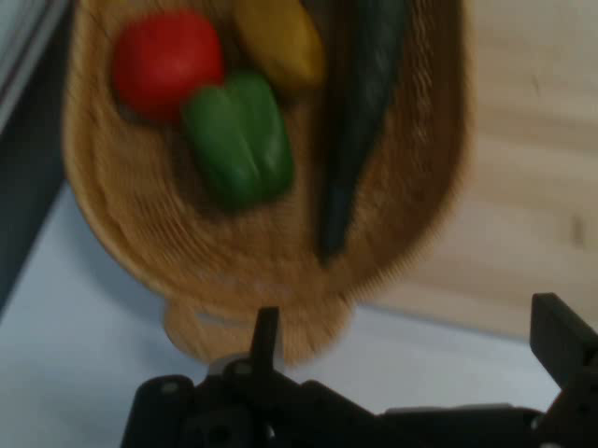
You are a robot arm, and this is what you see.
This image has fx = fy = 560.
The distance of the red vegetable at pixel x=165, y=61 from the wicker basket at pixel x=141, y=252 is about 0.13 metres.
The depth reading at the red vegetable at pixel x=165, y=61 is 0.37 metres.
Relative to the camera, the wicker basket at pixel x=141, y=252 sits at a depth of 0.38 metres.
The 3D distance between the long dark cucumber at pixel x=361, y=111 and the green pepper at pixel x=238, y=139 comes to 0.08 metres.
